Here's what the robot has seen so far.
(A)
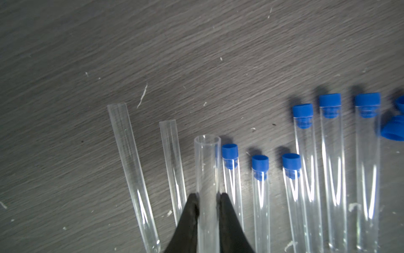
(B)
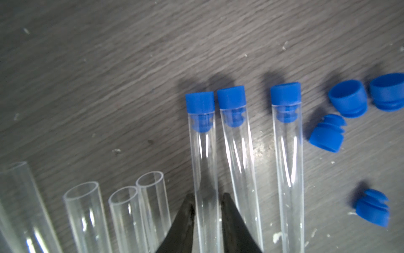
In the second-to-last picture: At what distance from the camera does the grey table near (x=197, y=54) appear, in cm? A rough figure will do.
13 cm.
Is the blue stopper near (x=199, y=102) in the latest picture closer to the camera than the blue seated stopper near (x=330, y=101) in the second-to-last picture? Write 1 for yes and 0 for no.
1
